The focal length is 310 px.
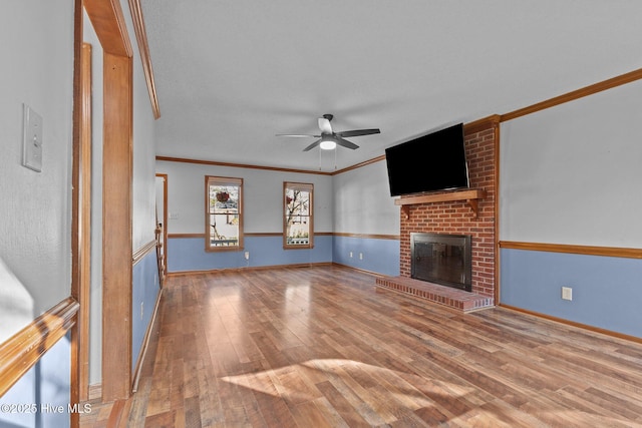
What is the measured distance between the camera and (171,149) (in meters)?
5.40

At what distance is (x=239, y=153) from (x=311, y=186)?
2198 millimetres

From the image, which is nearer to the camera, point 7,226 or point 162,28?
point 7,226

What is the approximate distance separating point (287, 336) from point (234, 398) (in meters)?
1.02

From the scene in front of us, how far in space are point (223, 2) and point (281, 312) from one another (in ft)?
9.76

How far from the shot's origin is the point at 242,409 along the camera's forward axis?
1.76m

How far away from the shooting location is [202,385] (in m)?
2.01

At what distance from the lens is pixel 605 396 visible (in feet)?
6.24

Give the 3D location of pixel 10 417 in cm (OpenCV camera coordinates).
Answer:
(-60, 39, 60)

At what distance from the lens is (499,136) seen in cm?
385

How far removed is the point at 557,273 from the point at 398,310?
5.56ft

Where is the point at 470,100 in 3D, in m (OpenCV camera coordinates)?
(1.61, -1.22, 3.33)

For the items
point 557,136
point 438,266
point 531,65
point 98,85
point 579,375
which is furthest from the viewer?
point 438,266

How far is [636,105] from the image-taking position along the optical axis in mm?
2727

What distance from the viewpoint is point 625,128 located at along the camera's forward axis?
9.16ft

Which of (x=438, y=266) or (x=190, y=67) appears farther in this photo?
(x=438, y=266)

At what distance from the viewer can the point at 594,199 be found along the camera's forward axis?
2.99 metres

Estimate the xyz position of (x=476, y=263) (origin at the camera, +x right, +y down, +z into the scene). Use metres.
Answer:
(2.02, 0.64, 4.03)

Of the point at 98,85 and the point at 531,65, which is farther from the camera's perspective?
the point at 531,65

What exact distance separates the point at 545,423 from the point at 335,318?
201cm

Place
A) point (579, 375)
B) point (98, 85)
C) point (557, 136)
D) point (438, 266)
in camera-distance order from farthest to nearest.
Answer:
1. point (438, 266)
2. point (557, 136)
3. point (579, 375)
4. point (98, 85)

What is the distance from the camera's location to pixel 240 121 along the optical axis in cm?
396

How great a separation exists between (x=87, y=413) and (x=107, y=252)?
87 centimetres
